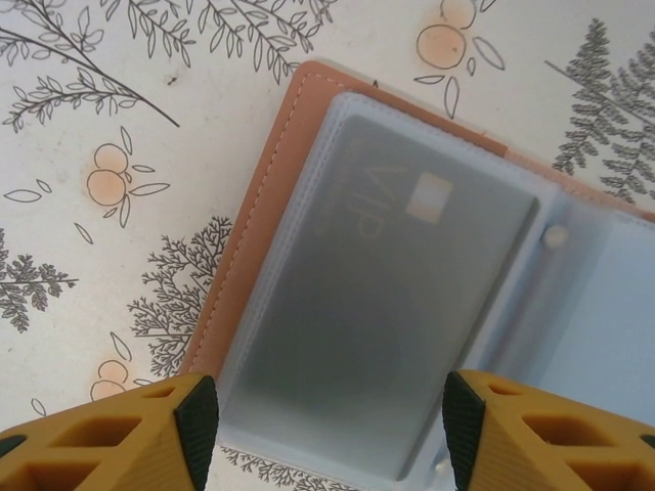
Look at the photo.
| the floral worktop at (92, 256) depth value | 109 mm |
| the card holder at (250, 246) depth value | 108 mm |
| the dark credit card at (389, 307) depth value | 104 mm |
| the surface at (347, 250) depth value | 102 mm |
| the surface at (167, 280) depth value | 111 mm |
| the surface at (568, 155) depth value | 110 mm |
